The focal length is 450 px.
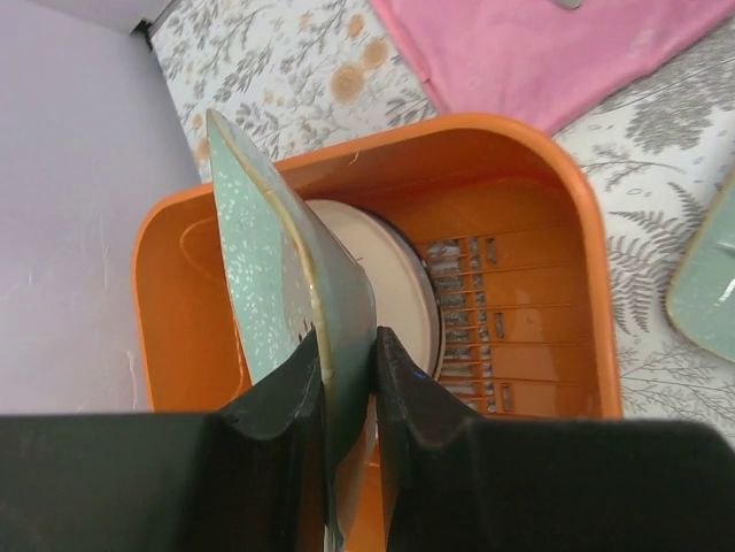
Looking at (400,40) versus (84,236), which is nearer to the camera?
(400,40)

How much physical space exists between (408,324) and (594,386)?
15.8 cm

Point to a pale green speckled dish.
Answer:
(270, 265)

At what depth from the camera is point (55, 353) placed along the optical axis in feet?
1.38

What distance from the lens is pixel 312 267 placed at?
115 mm

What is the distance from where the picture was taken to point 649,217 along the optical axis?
0.34 meters

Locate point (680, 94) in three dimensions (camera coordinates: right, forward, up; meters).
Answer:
(0.232, 0.321, 0.134)

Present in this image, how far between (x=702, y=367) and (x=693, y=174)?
142 millimetres

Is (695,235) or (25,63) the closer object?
(695,235)

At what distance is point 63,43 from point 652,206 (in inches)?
26.27

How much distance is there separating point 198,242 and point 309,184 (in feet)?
0.51

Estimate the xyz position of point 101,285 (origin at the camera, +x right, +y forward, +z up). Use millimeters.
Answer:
(-274, 476, -6)

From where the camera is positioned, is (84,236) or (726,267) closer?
(726,267)

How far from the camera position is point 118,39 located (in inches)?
24.46

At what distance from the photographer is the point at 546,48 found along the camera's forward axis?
0.36m

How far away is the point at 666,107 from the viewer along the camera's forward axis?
326mm

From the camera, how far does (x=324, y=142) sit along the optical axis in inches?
19.11

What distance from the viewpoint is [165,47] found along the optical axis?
0.61 m
